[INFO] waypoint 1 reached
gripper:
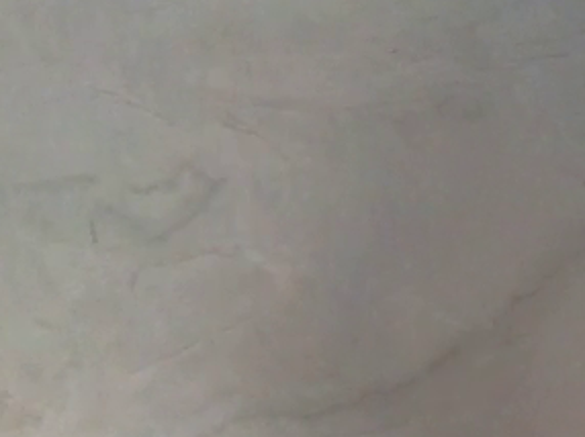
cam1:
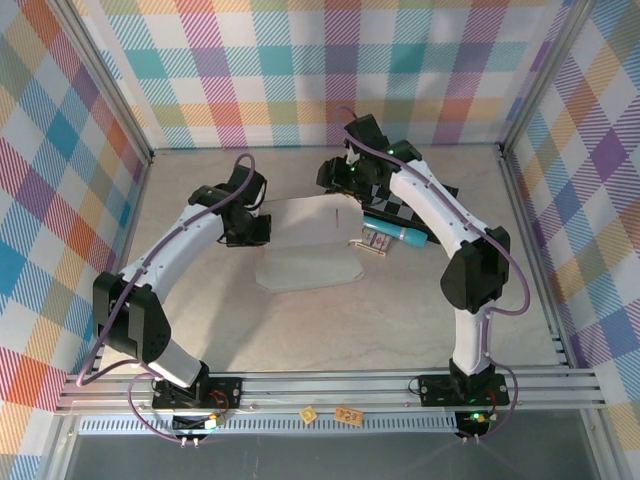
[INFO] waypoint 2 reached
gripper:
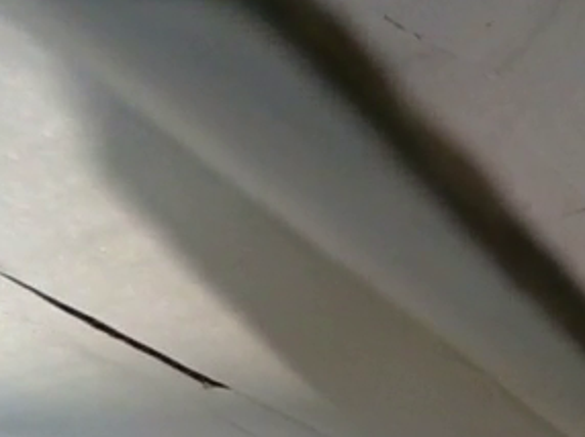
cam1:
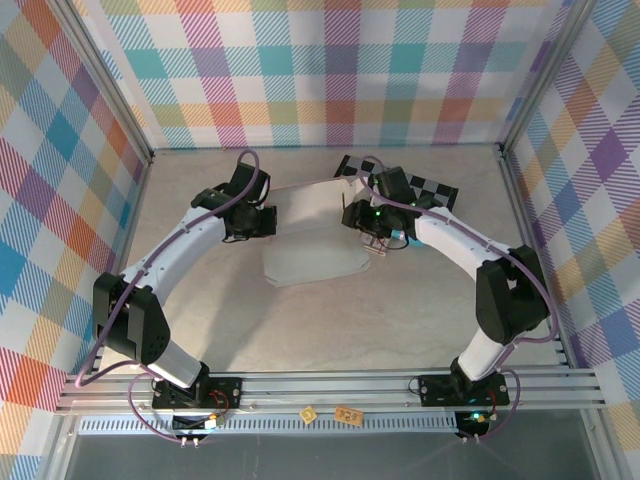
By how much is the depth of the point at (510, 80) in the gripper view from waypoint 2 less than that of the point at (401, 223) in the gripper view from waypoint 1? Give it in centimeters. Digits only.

11.4

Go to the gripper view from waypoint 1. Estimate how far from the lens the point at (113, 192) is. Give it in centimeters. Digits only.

46.4

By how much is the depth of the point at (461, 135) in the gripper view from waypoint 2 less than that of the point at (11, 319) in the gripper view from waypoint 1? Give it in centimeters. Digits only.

28.9

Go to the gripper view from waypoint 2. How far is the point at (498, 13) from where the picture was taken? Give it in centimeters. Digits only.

23.0

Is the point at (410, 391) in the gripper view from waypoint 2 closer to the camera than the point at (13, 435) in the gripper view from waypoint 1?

Yep.

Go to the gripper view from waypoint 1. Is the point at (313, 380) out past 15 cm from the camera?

Yep.

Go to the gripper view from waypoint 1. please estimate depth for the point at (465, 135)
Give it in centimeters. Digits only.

32.1

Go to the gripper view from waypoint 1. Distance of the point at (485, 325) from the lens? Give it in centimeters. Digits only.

31.1

